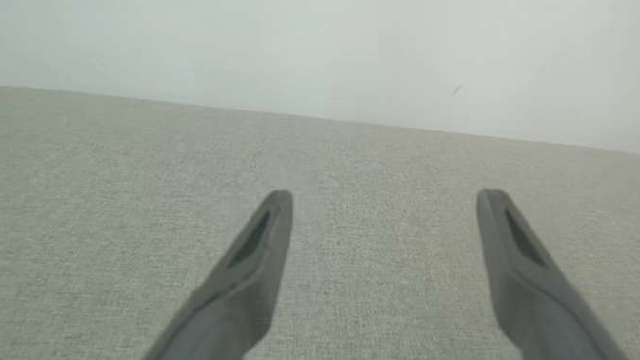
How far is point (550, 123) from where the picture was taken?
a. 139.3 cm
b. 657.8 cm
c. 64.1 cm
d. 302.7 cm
c. 64.1 cm
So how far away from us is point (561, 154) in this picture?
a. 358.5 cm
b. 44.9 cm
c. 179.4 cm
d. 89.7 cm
b. 44.9 cm
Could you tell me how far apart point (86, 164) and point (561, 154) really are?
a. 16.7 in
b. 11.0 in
a. 16.7 in
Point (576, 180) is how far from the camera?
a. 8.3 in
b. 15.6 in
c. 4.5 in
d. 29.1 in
b. 15.6 in
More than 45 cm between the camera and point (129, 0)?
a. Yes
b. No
a. Yes
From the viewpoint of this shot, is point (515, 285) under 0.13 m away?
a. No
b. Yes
b. Yes
